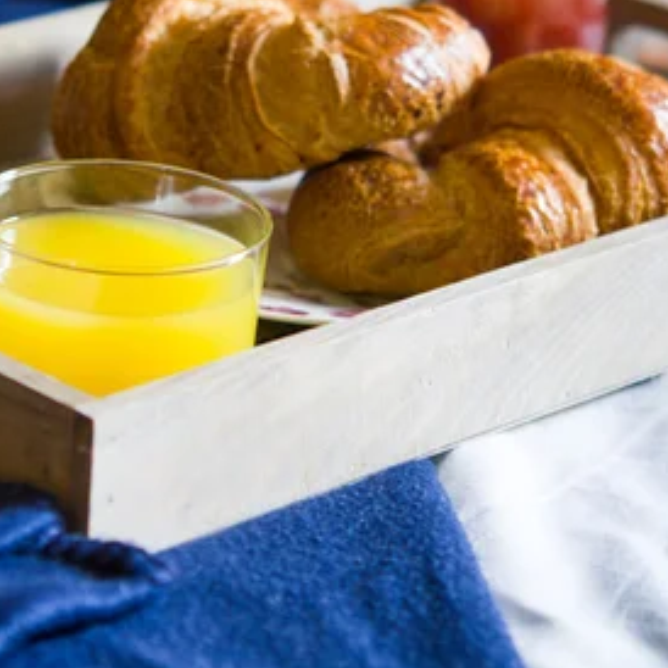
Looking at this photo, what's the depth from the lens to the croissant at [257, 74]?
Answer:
approximately 36.6 inches
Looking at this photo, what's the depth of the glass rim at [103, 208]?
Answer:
approximately 34.6 inches
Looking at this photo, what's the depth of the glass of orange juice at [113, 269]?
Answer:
approximately 31.9 inches
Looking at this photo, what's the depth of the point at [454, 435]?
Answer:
approximately 33.7 inches
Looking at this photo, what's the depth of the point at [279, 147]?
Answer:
approximately 36.7 inches
